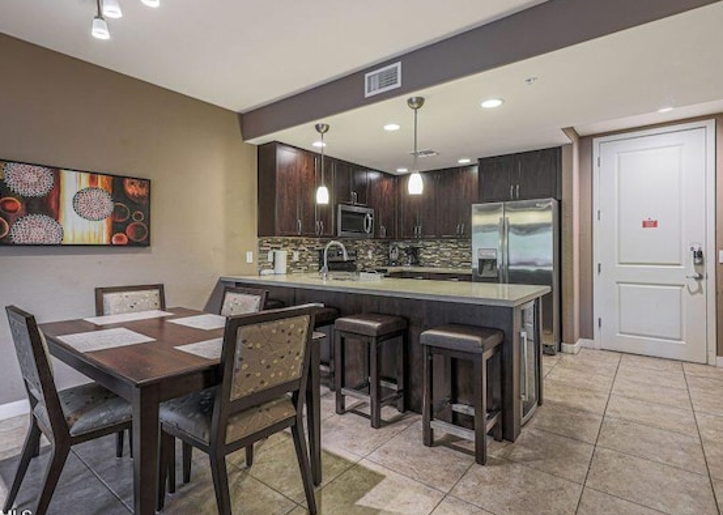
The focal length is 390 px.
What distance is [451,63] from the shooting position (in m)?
2.67

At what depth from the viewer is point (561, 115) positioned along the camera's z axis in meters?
3.46

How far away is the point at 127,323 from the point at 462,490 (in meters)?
2.06

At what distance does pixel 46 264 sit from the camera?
285 centimetres

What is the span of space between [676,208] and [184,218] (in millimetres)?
4993

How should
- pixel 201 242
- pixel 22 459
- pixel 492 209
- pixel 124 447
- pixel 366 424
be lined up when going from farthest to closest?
pixel 492 209 → pixel 201 242 → pixel 366 424 → pixel 124 447 → pixel 22 459

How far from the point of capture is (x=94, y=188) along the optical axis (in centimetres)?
305

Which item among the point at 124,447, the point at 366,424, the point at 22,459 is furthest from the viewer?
the point at 366,424

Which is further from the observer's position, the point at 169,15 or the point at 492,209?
the point at 492,209

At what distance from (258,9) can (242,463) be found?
2662mm

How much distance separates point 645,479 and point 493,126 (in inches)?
114

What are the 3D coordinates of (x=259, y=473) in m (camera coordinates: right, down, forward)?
(-0.54, 1.14, 2.10)

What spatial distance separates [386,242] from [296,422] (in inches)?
190

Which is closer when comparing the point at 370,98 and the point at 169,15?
the point at 169,15

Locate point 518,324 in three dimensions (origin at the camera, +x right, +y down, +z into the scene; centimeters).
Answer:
(100, 43, 257)

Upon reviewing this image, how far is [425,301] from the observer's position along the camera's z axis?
9.43 feet

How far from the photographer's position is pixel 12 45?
2.64m

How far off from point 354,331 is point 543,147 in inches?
129

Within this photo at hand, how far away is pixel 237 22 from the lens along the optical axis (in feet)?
8.13

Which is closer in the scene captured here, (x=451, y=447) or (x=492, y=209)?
(x=451, y=447)

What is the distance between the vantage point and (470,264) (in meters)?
5.73

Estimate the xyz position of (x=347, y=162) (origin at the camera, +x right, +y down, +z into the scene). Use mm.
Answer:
(-200, -1276, 5244)

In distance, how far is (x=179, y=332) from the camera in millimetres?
2086
